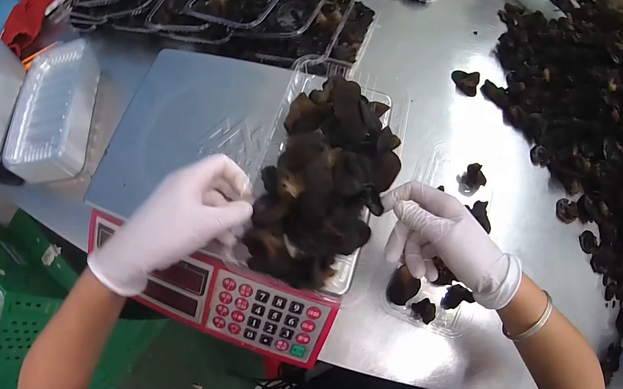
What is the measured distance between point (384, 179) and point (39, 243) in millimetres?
927

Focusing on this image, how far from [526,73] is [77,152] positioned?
0.774 meters

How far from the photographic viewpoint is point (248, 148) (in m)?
0.331

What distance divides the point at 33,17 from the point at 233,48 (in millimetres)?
568

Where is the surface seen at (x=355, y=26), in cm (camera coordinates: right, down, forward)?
(8.0, -26.6, 48.7)

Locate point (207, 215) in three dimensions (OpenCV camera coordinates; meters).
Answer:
(-0.077, 0.016, 0.240)

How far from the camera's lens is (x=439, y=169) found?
0.442 metres

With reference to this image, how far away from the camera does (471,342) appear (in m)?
0.370

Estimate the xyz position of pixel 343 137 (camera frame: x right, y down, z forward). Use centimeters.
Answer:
(2.9, -5.1, 29.6)

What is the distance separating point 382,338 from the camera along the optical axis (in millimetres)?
375

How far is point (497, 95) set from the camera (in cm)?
48.8

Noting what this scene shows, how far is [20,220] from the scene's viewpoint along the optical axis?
754mm

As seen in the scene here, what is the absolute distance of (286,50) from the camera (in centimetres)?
44.7

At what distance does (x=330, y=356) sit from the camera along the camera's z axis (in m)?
0.378

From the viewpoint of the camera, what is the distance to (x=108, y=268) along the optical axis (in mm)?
206

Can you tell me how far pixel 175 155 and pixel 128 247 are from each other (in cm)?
13.6
